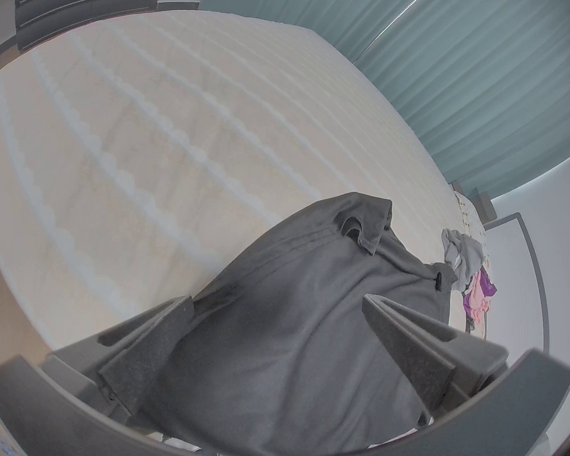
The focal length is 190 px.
Depth estimate for point 407,202, please. Tell me briefly.
Depth: 43.2 cm.
Estimate how far from the lens point 386,170 is. Tell me briefly.
Depth: 41.9 cm.
What is the distance between the camera and point 353,333? Tell me briefly.
21.5 cm from the camera.
Give me the range from the camera to point 199,123. Tell me briefly.
Somewhere near 18.9 cm.
Which one is less deep in the scene, point 293,328 or point 218,372? Tell me briefly.
Point 218,372, I think.
Depth reading at point 426,90? Tell me briefly.
The camera is 92.6 cm from point 426,90.
